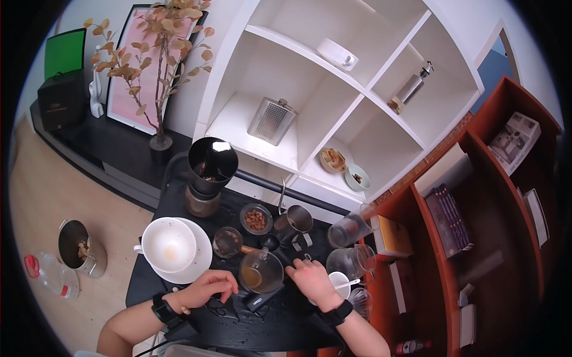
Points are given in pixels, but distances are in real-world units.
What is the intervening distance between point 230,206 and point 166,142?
55.0 centimetres

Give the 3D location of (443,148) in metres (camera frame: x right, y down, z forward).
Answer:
(0.599, -0.113, 0.522)

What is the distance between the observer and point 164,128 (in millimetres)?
883

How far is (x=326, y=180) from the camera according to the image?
0.702 meters

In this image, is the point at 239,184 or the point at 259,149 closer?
the point at 259,149

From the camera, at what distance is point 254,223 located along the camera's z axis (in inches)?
17.26

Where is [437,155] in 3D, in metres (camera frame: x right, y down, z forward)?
(0.573, -0.086, 0.537)

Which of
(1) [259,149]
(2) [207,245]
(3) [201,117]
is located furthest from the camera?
(1) [259,149]

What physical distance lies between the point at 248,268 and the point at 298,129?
667mm

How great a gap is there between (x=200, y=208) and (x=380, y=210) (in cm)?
72.1

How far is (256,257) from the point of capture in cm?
35.4

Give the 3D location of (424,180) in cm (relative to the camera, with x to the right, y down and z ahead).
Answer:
(50.7, 1.0, 55.7)

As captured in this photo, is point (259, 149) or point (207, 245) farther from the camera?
point (259, 149)

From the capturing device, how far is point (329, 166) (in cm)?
71.2

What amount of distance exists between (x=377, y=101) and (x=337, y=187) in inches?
14.73

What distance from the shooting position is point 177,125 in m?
0.910

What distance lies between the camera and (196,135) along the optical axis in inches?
20.81

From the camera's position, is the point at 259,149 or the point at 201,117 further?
the point at 259,149

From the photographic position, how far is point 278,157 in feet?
2.113

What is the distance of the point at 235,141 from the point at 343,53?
0.431 meters

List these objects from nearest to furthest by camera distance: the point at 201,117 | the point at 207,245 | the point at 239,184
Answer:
the point at 207,245 < the point at 201,117 < the point at 239,184

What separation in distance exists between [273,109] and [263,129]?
90 millimetres

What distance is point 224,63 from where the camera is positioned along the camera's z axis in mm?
373
